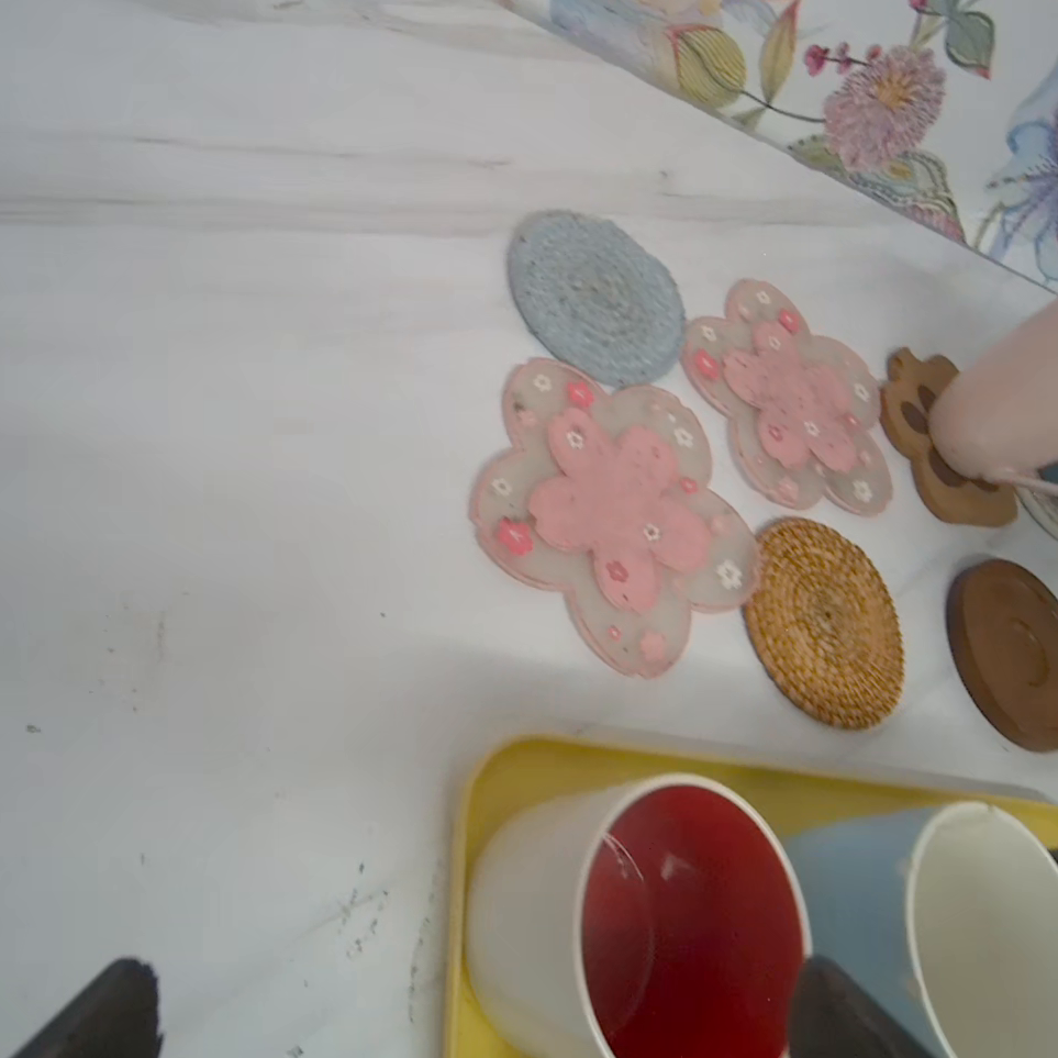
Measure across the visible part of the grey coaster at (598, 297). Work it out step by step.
True size ≈ 10.8 cm
Opposite edges: (516, 232), (673, 364)
Apparent size = sqrt((673 - 516)^2 + (364 - 232)^2) = 205 px
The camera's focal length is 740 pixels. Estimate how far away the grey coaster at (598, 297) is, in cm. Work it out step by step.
Depth = focal length * true size / apparent size = 740 * 10.8 / 205 = 39.0 cm
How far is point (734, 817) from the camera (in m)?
0.235
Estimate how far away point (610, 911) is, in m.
0.282
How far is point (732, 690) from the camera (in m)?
0.353
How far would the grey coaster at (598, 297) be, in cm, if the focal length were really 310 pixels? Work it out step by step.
Depth = focal length * true size / apparent size = 310 * 10.8 / 205 = 16.3 cm
